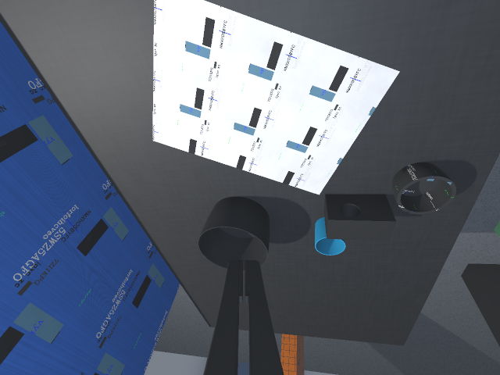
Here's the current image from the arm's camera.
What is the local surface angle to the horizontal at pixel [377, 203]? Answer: 90 deg.
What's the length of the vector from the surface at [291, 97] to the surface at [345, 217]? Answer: 196 mm.
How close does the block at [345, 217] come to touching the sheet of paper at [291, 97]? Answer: 8 mm.
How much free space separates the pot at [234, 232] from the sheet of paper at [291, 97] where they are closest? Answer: 59 mm.
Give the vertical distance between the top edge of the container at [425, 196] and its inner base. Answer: 34 mm.
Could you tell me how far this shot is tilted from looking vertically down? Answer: 41 deg.
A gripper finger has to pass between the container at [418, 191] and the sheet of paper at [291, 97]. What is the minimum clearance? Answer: 84 mm.
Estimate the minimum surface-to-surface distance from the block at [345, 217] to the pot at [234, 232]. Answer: 99 mm.
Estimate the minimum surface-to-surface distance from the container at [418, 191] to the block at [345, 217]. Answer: 11 mm.
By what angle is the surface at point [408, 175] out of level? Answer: 87 deg.
